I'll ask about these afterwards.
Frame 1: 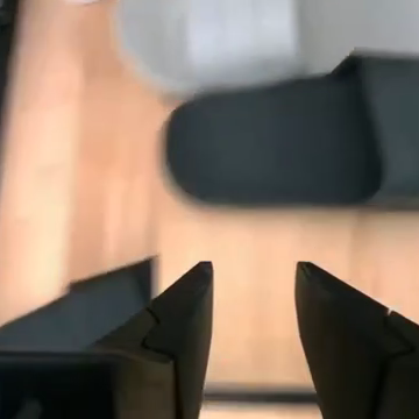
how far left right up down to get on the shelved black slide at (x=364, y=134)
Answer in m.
Right: 0.077 metres and up: 0.022 metres
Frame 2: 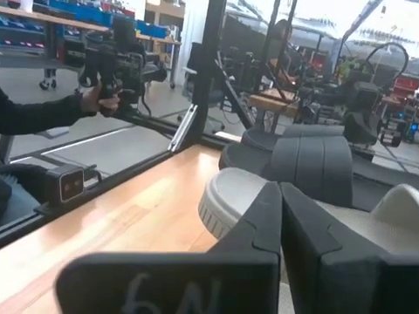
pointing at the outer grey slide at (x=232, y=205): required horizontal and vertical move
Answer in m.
Left: 0.021 metres and down: 0.033 metres
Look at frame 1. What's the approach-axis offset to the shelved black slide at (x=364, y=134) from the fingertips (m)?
0.136 metres
